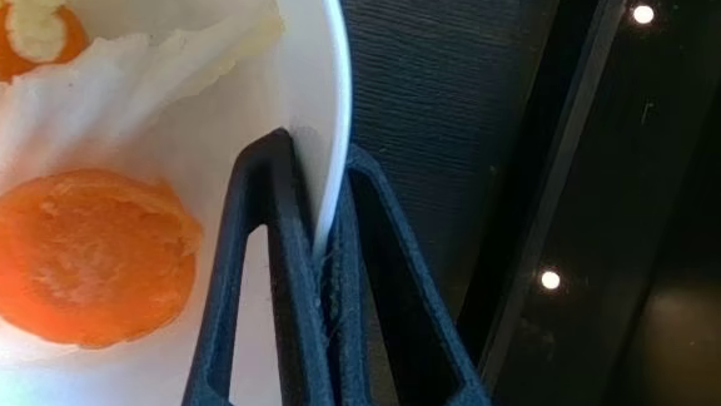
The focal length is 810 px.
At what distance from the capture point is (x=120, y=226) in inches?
5.69

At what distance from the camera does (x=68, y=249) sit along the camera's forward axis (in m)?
0.142

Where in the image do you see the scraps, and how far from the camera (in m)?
(83, 255), 0.143 m

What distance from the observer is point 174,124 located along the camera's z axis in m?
0.149

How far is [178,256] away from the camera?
0.480ft

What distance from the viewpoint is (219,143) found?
14.8 cm
